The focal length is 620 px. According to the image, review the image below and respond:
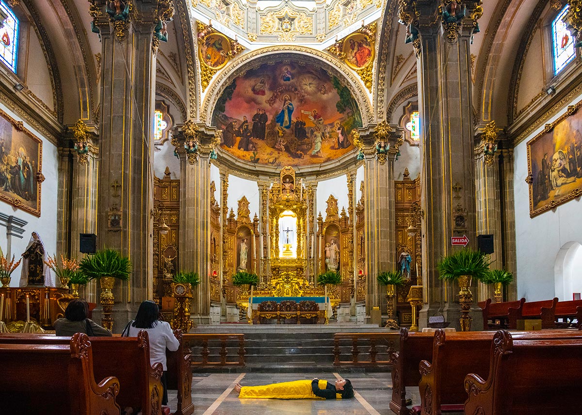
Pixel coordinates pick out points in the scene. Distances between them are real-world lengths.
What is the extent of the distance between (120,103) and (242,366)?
6.59 metres

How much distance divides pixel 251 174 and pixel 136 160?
17360mm

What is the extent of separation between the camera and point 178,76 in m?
25.9

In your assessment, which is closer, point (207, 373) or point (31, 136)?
point (207, 373)

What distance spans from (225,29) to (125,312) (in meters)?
16.4

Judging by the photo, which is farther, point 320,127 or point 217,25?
point 320,127

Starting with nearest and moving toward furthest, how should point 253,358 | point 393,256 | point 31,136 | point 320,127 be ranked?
point 253,358 < point 31,136 < point 393,256 < point 320,127

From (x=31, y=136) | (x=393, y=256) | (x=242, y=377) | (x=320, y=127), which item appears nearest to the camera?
(x=242, y=377)

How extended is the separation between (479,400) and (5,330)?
10722mm

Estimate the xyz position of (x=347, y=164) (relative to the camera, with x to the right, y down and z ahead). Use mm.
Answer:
(2776, -2103, 30094)

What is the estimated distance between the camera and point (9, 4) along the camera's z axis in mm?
19703

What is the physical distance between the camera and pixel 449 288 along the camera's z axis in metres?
13.6

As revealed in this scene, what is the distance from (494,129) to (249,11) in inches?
505

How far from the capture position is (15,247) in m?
19.0

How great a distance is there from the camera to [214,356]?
1528cm

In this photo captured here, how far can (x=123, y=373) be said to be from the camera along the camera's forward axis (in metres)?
6.22

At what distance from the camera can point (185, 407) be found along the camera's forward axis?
8078 millimetres

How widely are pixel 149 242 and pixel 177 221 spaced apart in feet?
43.2

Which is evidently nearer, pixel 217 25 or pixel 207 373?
pixel 207 373

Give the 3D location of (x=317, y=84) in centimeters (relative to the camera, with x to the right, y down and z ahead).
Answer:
(129, -588, 2961)

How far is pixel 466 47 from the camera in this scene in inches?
572

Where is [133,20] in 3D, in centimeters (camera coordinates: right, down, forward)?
(-375, -444, 1466)

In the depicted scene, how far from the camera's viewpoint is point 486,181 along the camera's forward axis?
23.7 m
